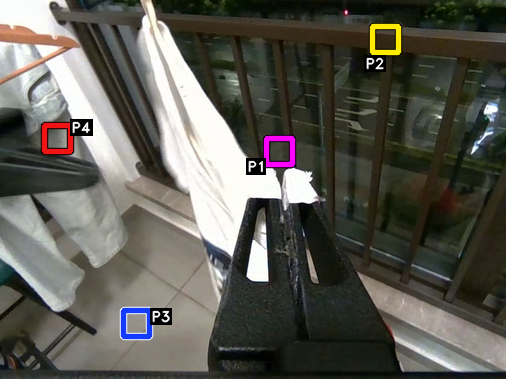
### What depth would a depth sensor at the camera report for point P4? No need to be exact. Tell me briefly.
It's about 100 centimeters away.

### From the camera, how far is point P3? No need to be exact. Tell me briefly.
I'd estimate 151 centimeters.

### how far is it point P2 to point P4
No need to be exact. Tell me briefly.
91 centimeters or so.

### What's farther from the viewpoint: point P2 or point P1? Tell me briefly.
Point P1, I'd say.

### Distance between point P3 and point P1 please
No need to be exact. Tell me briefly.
Somewhere around 103 centimeters.

